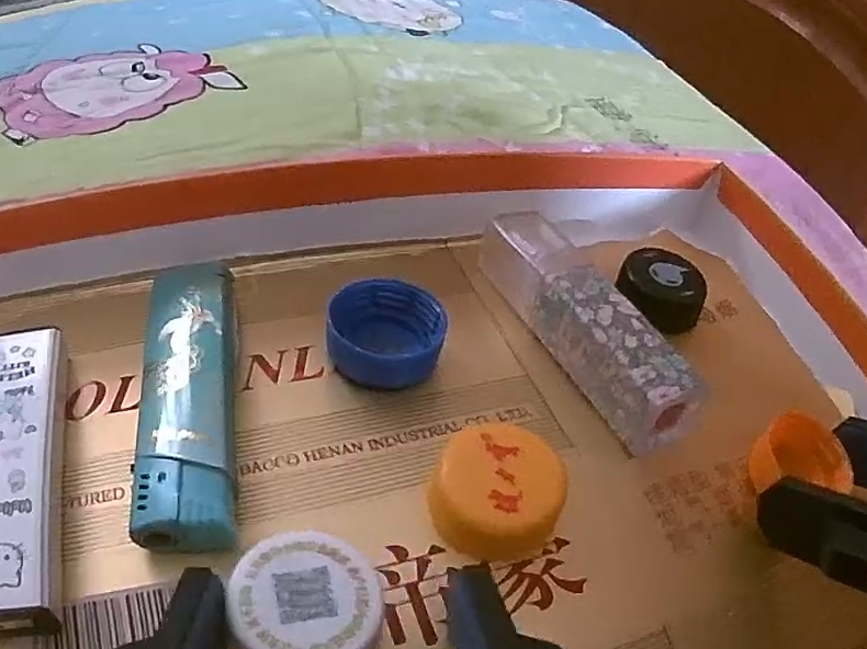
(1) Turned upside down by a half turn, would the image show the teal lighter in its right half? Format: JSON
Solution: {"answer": "yes"}
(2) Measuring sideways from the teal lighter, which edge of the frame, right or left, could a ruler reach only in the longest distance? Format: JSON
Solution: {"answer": "right"}
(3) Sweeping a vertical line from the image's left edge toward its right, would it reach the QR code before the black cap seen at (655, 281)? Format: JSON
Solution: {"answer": "yes"}
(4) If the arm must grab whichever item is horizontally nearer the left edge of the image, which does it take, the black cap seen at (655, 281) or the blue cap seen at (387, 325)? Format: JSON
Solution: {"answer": "the blue cap"}
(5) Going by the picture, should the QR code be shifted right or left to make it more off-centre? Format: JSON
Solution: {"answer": "left"}
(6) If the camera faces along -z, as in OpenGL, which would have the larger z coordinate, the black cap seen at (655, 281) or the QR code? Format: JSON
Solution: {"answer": "the QR code"}
